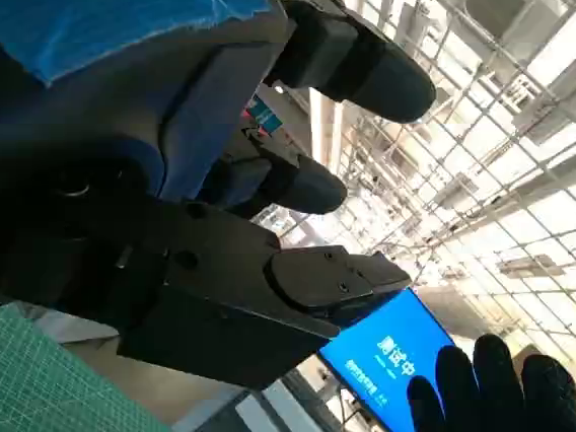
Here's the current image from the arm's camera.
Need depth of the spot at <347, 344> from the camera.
1.27 m
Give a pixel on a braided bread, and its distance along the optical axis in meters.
I can't spot any braided bread.
